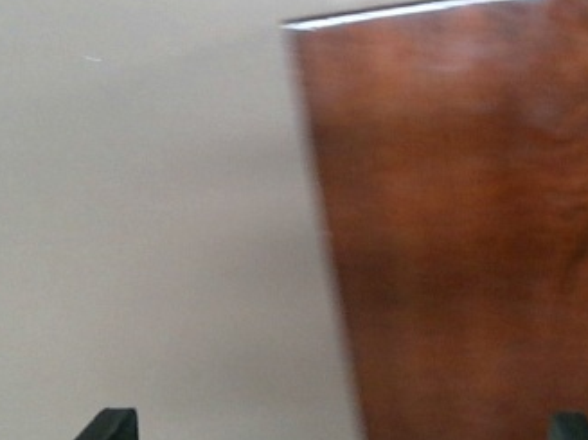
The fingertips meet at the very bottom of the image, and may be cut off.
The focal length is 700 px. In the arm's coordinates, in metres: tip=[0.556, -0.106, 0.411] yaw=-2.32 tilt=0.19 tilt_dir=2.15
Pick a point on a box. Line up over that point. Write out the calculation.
Box: at (561, 246)
Where the gripper would land: (386, 174)
Error right in the picture ~ 0.092 m
Error up in the picture ~ -0.042 m
Picture right, in the arm's axes = (cos(yaw), sin(yaw)) = (cos(-2.32), sin(-2.32)) = (-0.681, -0.732)
Picture up, in the arm's axes = (-sin(yaw), cos(yaw)) = (0.732, -0.681)
Move = error right * picture right + error up * picture up = 0.092 * (-0.681, -0.732) + (-0.042) * (0.732, -0.681) = (-0.093, -0.039) m
Goal = tip + move = (0.556, -0.106) + (-0.093, -0.039) = (0.463, -0.145) m
Length of the move = sqrt((-0.093)**2 + (-0.039)**2) = 0.101 m
Lined up before the move (within 0.02 m)? 0.101 >= 0.02, so no
